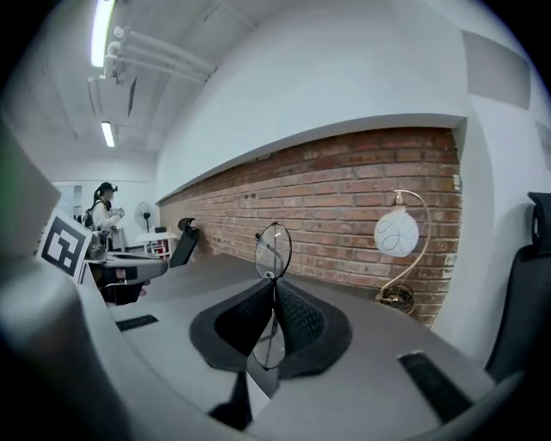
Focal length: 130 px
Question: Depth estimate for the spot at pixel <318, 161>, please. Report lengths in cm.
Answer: 57.5 centimetres

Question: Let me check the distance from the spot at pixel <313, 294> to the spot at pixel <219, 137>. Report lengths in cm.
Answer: 113.3 centimetres

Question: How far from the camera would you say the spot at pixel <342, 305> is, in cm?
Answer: 40.1 centimetres

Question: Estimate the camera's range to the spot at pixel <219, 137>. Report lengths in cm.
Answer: 81.6 centimetres

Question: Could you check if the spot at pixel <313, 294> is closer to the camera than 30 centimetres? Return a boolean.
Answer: false

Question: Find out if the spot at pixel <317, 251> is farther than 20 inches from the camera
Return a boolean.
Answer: true

